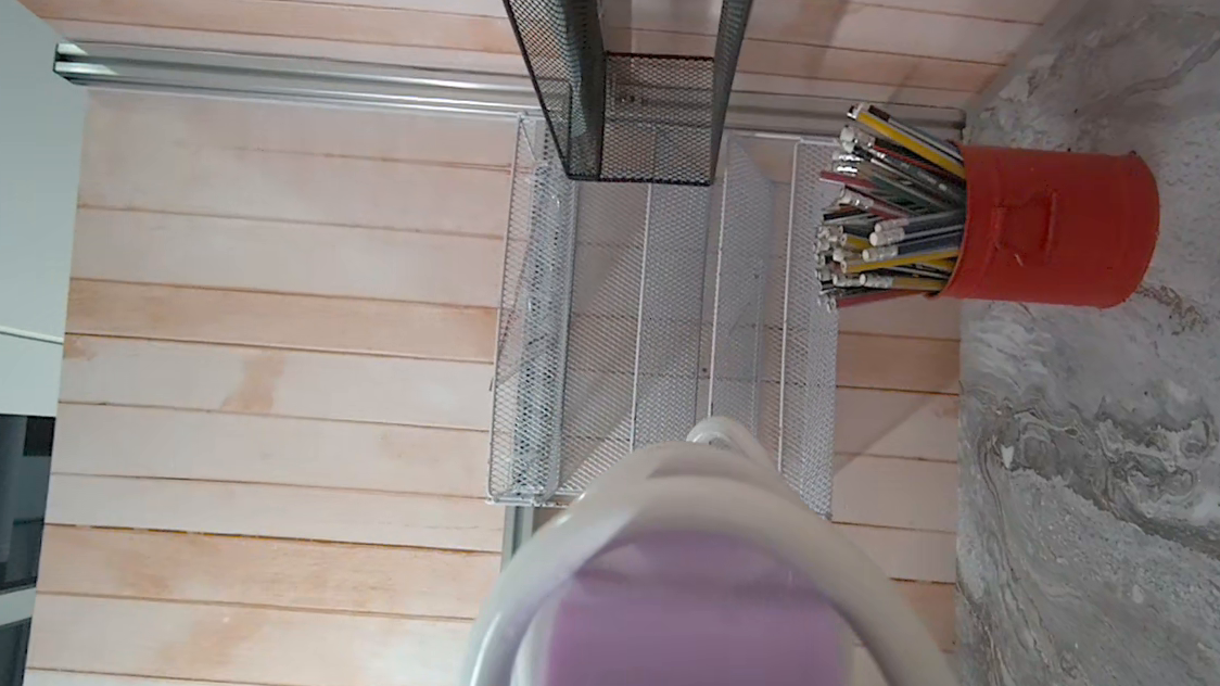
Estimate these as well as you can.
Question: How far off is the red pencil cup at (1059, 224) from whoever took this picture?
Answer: 16.8 inches.

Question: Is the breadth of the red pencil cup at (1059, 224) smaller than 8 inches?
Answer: Yes.

